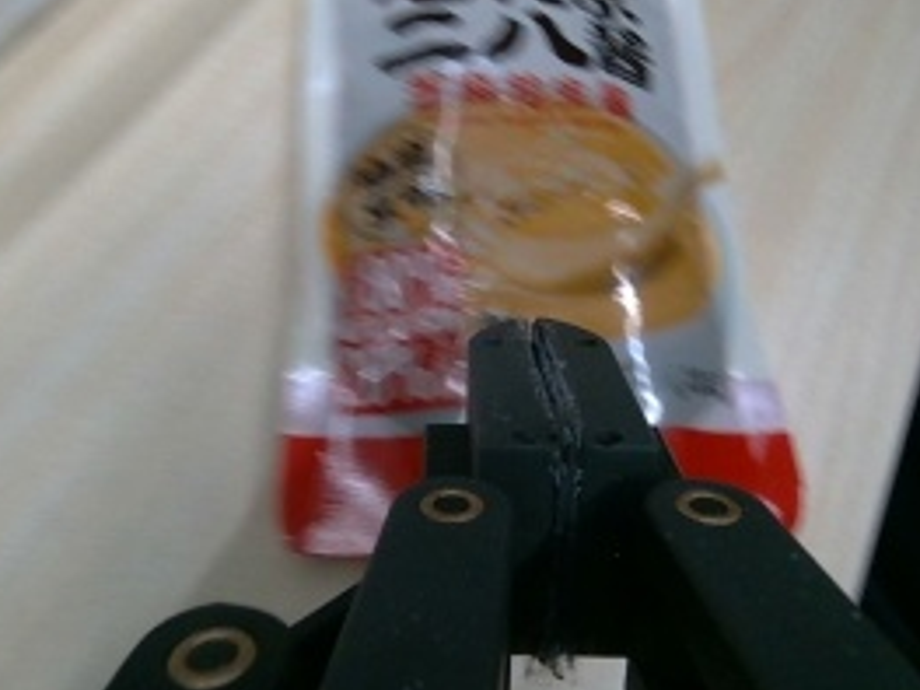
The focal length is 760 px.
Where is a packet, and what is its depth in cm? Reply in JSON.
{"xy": [512, 190], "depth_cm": 14.2}
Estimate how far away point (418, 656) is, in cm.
5.3
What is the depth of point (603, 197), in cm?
14.7
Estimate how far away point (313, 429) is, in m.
0.133
